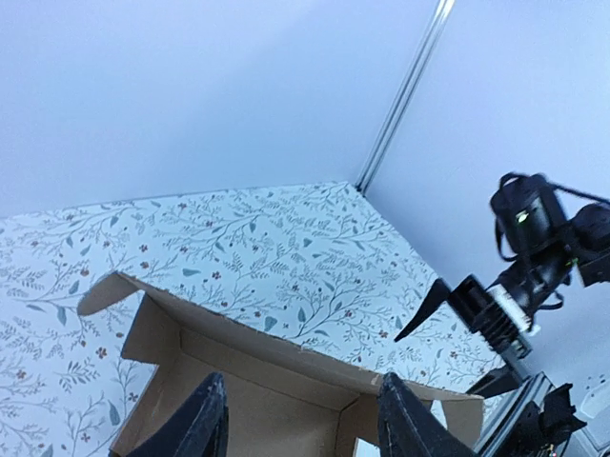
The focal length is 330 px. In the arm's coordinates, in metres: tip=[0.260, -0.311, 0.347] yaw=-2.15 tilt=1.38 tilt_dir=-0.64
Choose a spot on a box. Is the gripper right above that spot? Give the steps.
Box: at (299, 402)
Going straight down, the gripper lands: below the image
Offset right in the image: about 0.110 m
Offset up in the image: about 0.137 m
Image right, in the arm's axes = (cos(yaw), sin(yaw)) = (cos(-2.15), sin(-2.15)) = (-0.547, -0.837)
Image up, in the arm's axes = (-sin(yaw), cos(yaw)) = (0.837, -0.547)
Move = offset right * image right + offset up * image up = 0.110 * (-0.547, -0.837) + 0.137 * (0.837, -0.547) = (0.054, -0.167) m
Goal = tip + move = (0.260, -0.311) + (0.054, -0.167) = (0.314, -0.478) m
Length of the move = sqrt(0.054^2 + (-0.167)^2) = 0.176 m
Lined up (within 0.02 m)? 0.176 >= 0.02, so no
